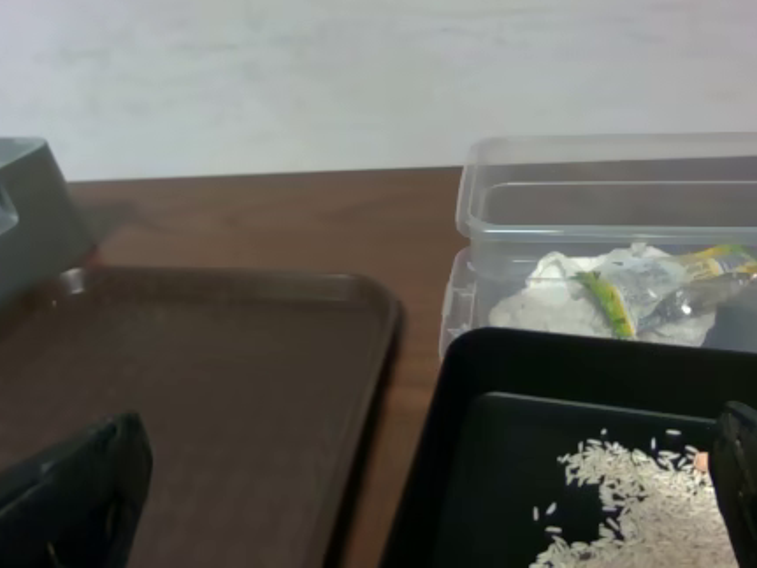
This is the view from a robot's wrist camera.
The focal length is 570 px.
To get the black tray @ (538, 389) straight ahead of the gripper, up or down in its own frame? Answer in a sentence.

Shift down.

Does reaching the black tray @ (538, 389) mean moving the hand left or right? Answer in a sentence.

For the black tray @ (538, 389), it's right.

